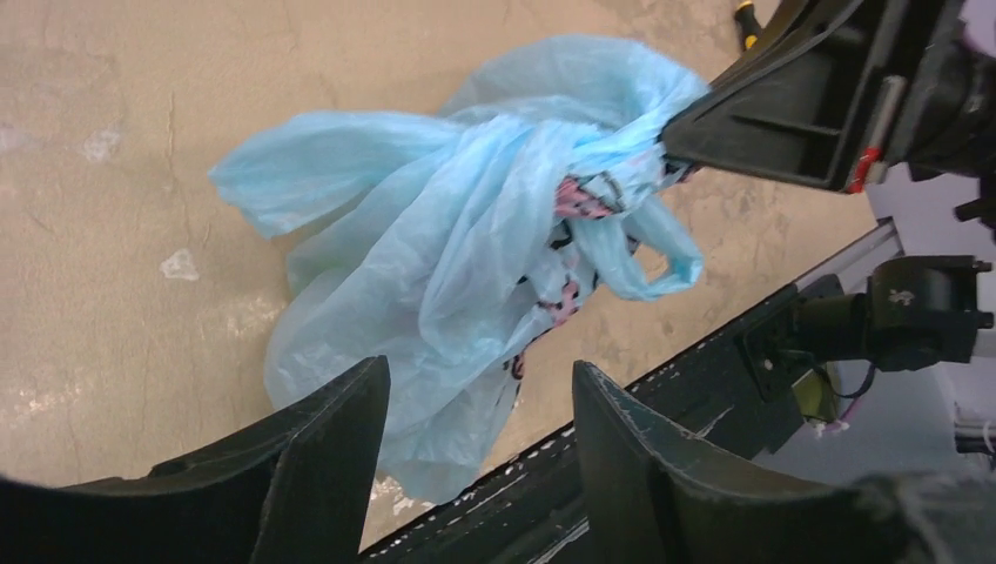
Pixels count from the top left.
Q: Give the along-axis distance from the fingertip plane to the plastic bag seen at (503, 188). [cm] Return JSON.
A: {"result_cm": 6.3}
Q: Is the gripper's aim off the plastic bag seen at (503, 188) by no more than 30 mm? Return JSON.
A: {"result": true}
